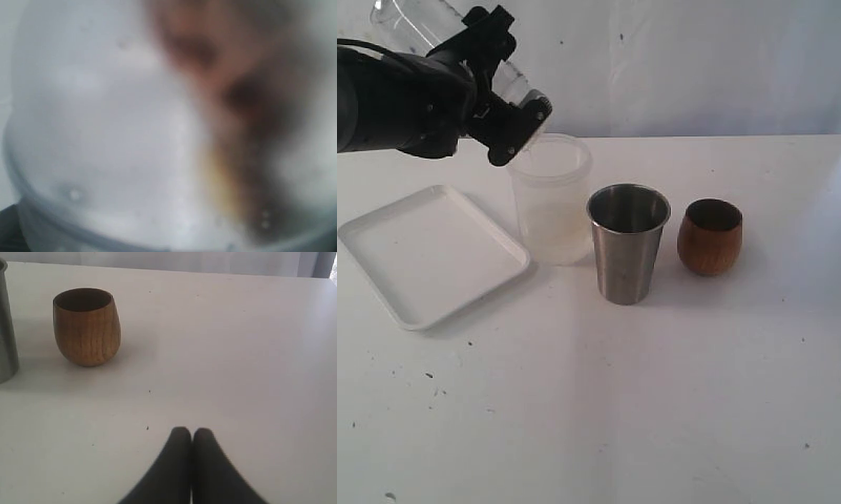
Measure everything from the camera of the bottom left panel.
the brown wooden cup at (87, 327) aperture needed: 8 centimetres.
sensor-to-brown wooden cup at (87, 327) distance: 42 centimetres.
